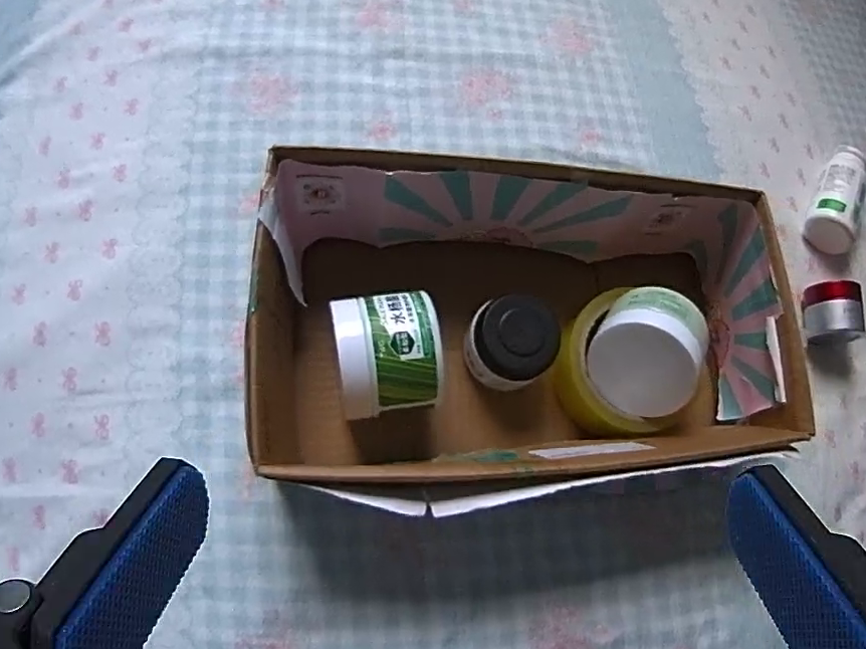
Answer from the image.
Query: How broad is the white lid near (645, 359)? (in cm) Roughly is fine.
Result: 7 centimeters.
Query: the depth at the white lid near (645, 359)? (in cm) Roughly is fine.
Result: 34 centimeters.
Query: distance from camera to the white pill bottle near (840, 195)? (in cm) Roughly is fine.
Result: 46 centimeters.
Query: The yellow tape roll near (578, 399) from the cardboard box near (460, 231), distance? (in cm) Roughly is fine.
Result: 13 centimeters.
